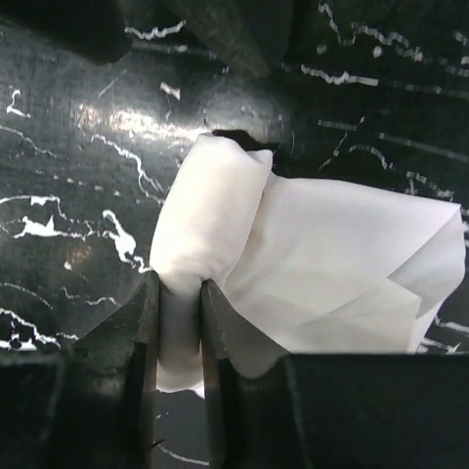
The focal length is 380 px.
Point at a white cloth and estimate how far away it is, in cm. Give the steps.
Location: (336, 266)
Opposite edges: (151, 265), (464, 247)
Apparent size = √((464 - 151)² + (265 - 247)²) = 314 px
Physical size ≈ 11.0 cm
Depth = focal length · physical size / apparent size = 380 · 11.0 / 314 = 13.3 cm
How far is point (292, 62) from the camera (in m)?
0.126
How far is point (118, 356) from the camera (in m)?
0.077
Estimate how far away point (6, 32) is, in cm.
14.3
